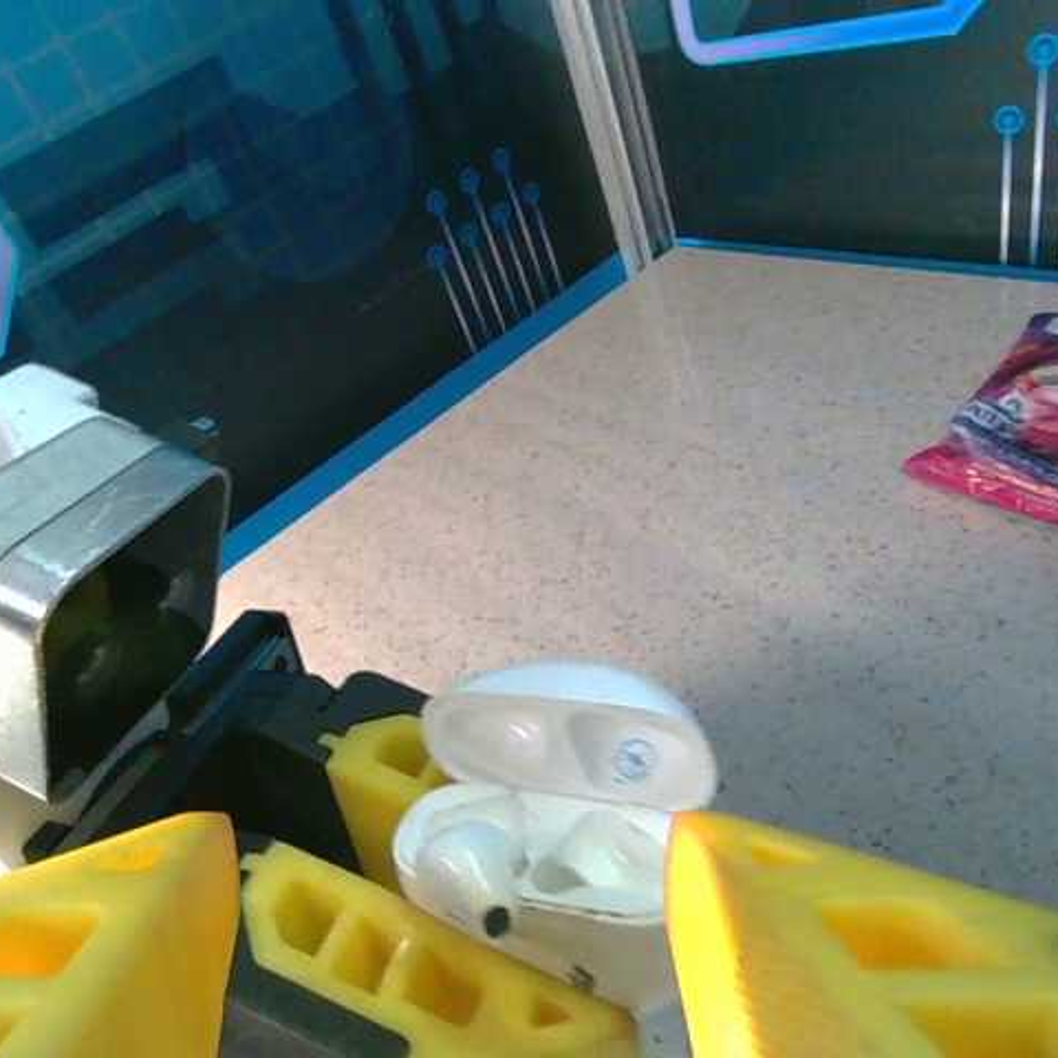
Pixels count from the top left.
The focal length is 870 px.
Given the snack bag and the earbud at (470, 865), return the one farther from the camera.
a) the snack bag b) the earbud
a
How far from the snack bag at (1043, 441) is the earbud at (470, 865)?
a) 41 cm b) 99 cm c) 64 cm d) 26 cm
a
